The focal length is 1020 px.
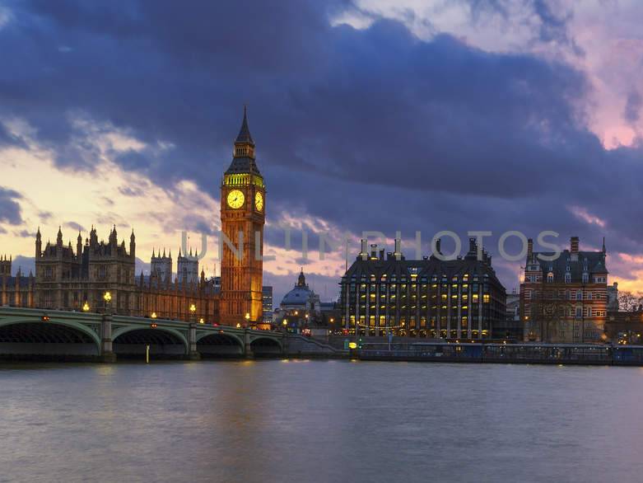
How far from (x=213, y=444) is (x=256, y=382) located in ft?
128

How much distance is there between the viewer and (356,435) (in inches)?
1676

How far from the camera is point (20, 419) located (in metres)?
46.0

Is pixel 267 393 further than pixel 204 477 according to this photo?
Yes

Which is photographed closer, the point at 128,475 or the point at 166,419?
the point at 128,475

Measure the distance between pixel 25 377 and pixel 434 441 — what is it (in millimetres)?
45012

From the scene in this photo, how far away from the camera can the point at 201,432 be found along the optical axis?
4287cm

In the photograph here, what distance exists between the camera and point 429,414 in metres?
52.1

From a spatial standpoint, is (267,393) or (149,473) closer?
(149,473)

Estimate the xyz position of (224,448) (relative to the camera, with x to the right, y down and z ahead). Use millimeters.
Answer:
(-3544, 7572, 37638)

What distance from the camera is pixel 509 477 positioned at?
3175 cm

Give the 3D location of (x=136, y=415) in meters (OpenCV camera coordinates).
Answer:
(-8.88, 8.32, 49.61)

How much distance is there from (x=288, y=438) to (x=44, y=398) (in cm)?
2171

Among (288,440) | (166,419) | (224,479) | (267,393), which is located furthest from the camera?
(267,393)

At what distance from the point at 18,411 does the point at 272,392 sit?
66.9ft

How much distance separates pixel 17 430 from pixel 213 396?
21.7m

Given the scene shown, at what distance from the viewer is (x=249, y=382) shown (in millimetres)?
76509

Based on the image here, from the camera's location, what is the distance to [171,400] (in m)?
58.1

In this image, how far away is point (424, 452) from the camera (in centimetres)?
3737

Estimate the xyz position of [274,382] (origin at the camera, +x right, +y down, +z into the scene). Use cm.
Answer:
(-353, 1066, 7755)

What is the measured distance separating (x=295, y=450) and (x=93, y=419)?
13.4 m

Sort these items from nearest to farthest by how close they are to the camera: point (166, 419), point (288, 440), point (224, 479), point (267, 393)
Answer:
point (224, 479)
point (288, 440)
point (166, 419)
point (267, 393)

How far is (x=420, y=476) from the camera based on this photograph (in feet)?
104
